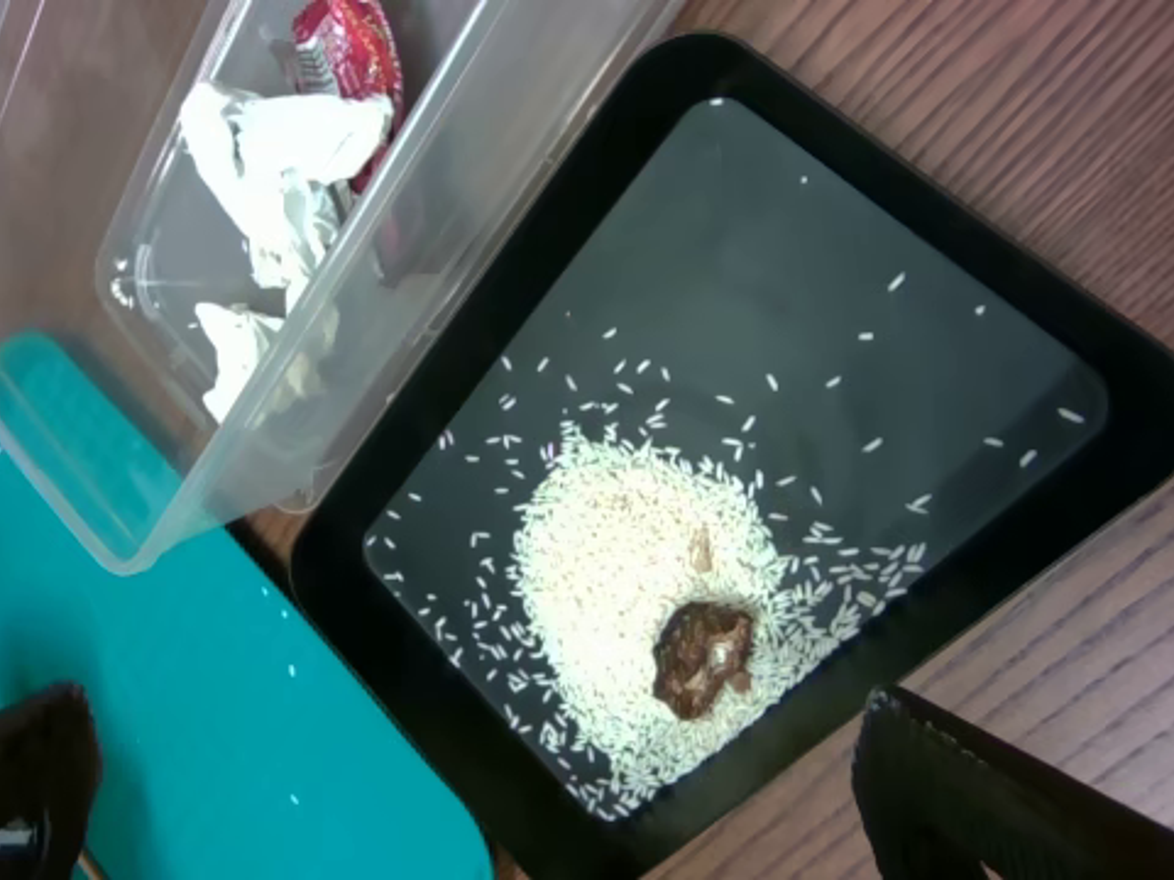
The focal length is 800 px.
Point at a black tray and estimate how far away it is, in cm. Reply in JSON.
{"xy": [1052, 341], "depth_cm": 23.8}
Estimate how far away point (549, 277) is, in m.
0.31
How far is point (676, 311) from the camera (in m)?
0.29
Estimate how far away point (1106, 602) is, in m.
0.24
